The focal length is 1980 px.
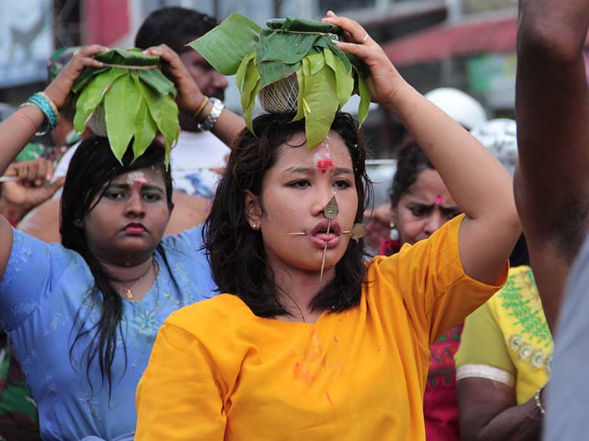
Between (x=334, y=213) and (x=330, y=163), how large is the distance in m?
0.17

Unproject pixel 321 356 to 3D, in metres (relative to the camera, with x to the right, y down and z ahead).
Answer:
(0.07, 0.32, 4.72)

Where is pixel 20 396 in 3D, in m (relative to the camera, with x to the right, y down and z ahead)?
(-1.06, 0.68, 7.67)

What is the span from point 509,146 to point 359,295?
4592 millimetres

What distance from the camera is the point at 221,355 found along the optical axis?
4.56m

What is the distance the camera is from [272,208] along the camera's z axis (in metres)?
5.07

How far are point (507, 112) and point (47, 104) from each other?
70.1 feet

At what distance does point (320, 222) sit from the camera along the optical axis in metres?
4.93

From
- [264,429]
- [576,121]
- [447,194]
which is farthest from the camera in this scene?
[447,194]

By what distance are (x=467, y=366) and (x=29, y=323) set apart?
1.42 metres

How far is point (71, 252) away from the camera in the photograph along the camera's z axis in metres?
6.59

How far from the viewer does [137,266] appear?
22.0 ft

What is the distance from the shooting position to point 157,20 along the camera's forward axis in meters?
9.20

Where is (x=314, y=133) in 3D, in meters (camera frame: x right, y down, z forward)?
(0.05, -0.22, 5.01)

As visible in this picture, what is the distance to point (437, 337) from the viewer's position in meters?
5.17

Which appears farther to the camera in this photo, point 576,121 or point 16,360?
point 16,360

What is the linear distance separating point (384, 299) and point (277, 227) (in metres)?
0.33

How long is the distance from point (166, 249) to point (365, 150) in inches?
66.3

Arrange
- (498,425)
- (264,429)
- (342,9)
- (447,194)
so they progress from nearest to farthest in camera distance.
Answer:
(264,429) < (498,425) < (447,194) < (342,9)

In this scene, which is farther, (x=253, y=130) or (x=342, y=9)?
(x=342, y=9)

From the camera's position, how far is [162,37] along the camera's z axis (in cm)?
903

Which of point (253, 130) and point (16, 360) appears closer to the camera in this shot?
point (253, 130)

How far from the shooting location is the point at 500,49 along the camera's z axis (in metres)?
27.2
